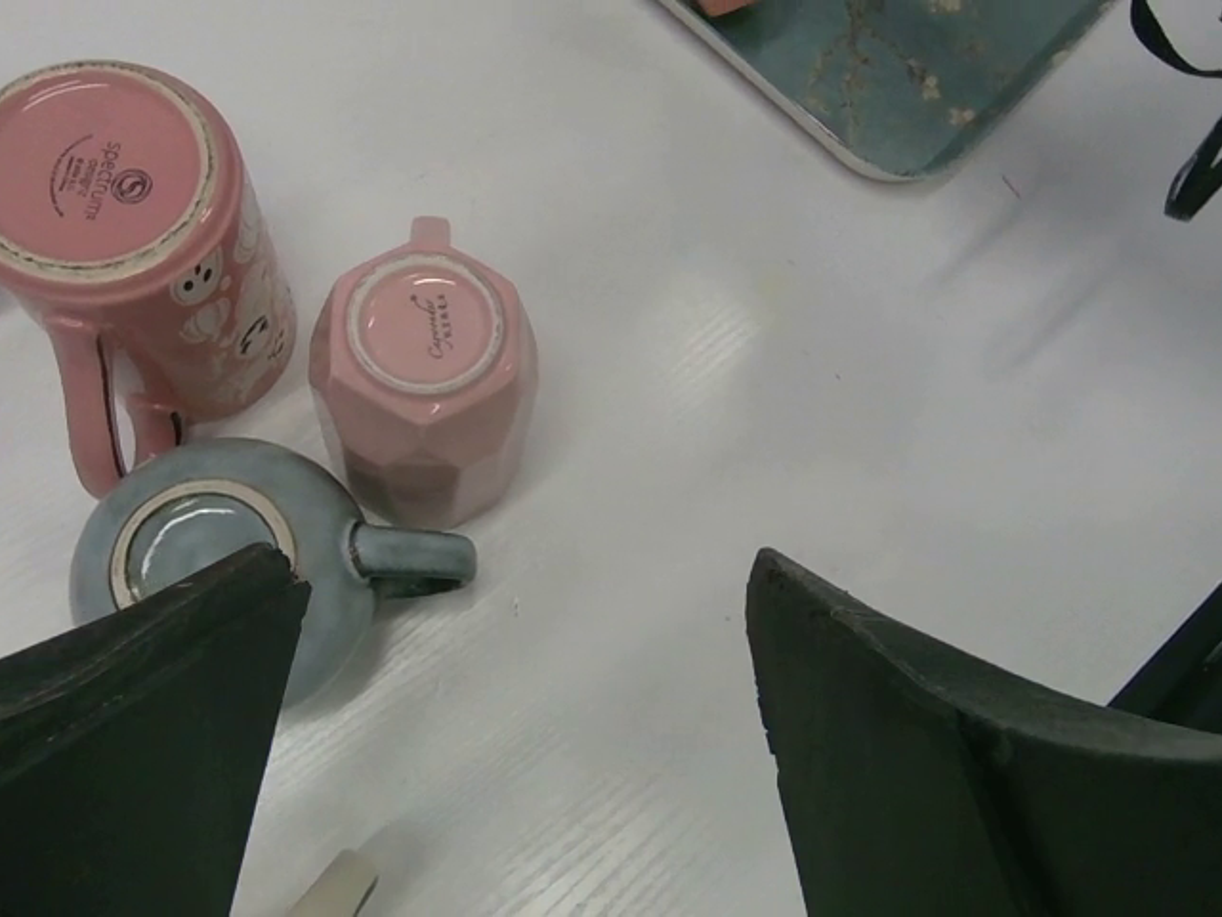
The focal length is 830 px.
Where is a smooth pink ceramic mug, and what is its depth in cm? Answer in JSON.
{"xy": [102, 201], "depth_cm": 24.8}
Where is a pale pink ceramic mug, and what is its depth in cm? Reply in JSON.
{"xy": [422, 354], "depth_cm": 25.2}
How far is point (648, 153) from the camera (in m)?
0.411
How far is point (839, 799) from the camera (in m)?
0.100
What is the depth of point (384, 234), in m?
0.381
